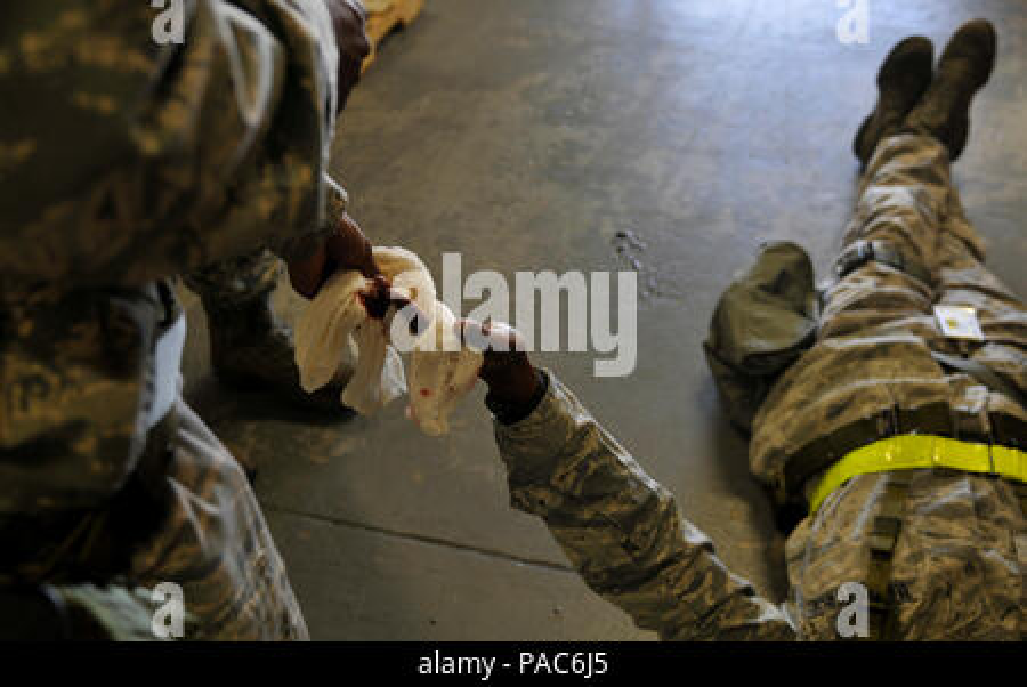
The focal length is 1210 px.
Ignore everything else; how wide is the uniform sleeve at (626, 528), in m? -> 0.134 m.
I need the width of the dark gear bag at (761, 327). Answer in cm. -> 15.8 cm.
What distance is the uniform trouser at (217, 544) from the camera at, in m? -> 1.091 m.
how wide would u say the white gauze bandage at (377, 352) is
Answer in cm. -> 18.7 cm.
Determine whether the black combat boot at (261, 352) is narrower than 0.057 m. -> No.
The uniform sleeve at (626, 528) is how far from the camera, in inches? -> 53.4 in.
